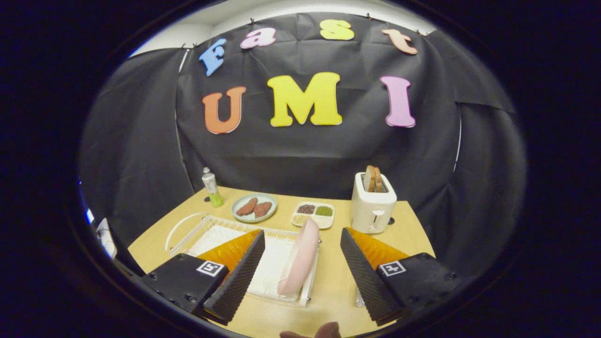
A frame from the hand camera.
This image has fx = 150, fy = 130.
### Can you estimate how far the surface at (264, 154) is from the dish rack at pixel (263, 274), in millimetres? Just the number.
623

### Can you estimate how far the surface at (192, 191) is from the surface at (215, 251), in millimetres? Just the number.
1113

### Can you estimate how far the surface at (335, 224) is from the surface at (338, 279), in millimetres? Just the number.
252

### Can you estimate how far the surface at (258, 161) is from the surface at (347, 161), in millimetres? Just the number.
452

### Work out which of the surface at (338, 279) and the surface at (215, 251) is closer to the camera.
surface at (215, 251)

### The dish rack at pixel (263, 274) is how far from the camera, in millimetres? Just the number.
298

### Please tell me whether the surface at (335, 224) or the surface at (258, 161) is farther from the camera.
surface at (258, 161)

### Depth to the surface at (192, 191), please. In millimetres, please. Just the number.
886

